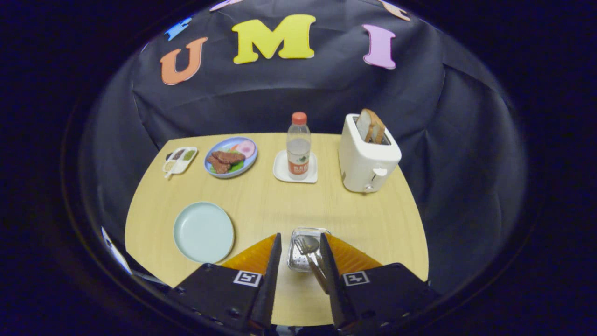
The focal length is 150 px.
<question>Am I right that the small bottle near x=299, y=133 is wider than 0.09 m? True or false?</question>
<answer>False</answer>
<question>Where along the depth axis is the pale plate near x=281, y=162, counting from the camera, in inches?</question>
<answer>20.0 in</answer>
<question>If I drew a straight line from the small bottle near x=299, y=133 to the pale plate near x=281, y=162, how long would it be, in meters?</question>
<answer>0.210 m</answer>
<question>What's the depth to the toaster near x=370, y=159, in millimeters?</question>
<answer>312 mm</answer>
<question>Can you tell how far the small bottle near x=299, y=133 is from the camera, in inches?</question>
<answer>12.6 in</answer>
